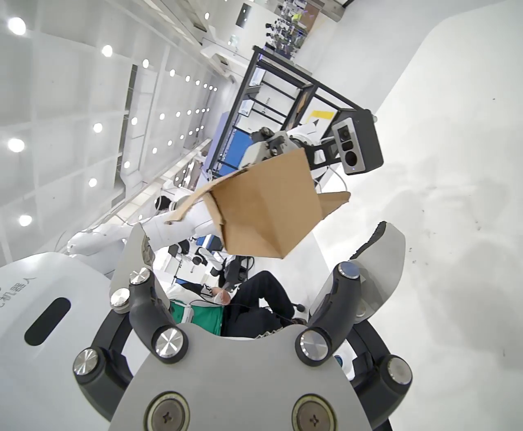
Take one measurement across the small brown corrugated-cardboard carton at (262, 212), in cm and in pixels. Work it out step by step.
Real size ~ 8.1 cm
Edges: (229, 174), (293, 247)
Apparent size = sqrt((293 - 229)**2 + (247 - 174)**2) = 97 px
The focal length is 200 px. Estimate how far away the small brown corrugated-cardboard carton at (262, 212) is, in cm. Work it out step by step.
Distance = focal length * real size / apparent size = 200 * 8.1 / 97 = 16.7 cm
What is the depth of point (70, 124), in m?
2.994
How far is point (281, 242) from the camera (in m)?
0.162
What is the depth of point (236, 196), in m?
0.163
